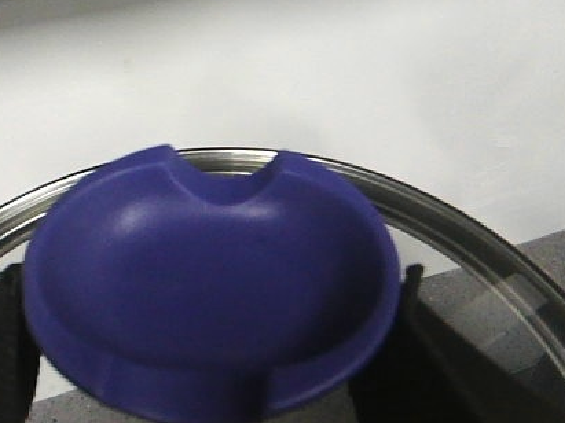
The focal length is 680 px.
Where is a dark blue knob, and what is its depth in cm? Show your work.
Location: (198, 300)
Edge pixels: (23, 277), (398, 297)
Size in the image = √((398 − 23)² + (297 − 277)²) = 376 px
Physical size ≈ 5.3 cm
Distance from the camera = focal length × physical size / size in the image = 680 × 5.3 / 376 = 9.6 cm
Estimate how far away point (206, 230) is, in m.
0.110
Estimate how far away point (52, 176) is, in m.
0.390
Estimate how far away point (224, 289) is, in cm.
10.3
